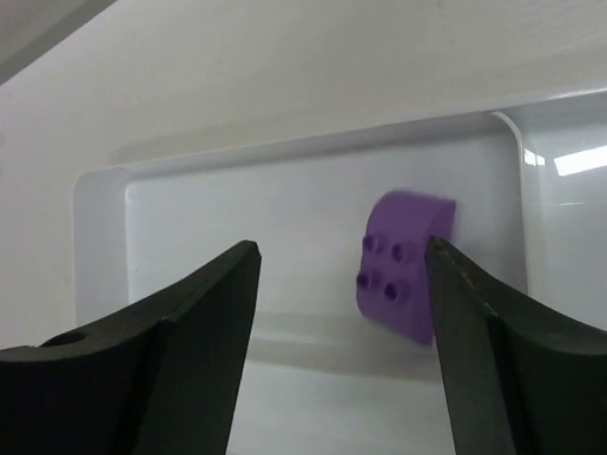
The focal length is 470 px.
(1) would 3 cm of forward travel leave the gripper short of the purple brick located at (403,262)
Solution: nope
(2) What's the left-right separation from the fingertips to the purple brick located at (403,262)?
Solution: right: 2.3 cm
